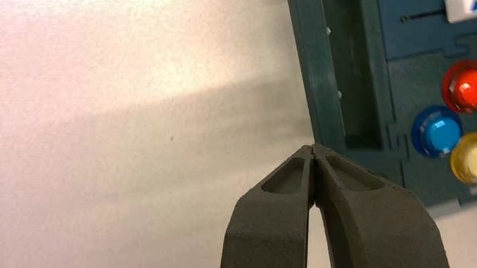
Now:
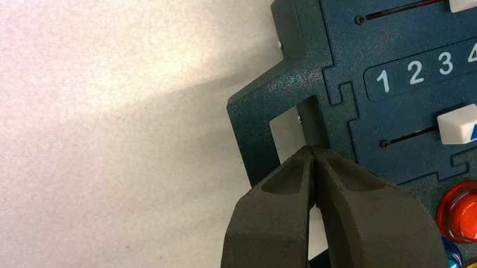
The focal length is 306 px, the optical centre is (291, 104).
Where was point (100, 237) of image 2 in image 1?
[150, 126]
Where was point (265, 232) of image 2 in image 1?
on the gripper
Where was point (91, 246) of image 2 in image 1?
[142, 134]
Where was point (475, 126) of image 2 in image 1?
[475, 0]
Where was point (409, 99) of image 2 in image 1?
out of view
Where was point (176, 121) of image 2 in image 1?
[224, 29]
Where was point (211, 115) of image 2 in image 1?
[253, 27]
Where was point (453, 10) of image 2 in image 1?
out of view
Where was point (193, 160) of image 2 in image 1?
[235, 65]
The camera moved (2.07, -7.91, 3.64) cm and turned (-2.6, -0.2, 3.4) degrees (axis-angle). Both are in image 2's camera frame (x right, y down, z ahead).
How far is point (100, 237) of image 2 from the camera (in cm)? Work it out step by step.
In image 1: (150, 126)
Lens distortion: small
With the camera's turn undone = (150, 126) rotated by (2.6, 0.2, -3.4) degrees = (153, 120)
Disparity in y = 120 - 237 = -117 px
Pixels from centre = 120 - 104 = 16 px
Depth = (focal length * move down - pixels from centre * move ahead) / disparity = (306 * (-7.91) - 16 * 3.64) / (-117) = (-2420.46 - 58.24) / (-117) = -2478.7 / (-117) = 21.2 cm
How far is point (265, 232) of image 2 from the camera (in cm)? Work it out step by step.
In image 1: it moves with the camera, so can't triangulate
Depth by eye: about 7.0 cm
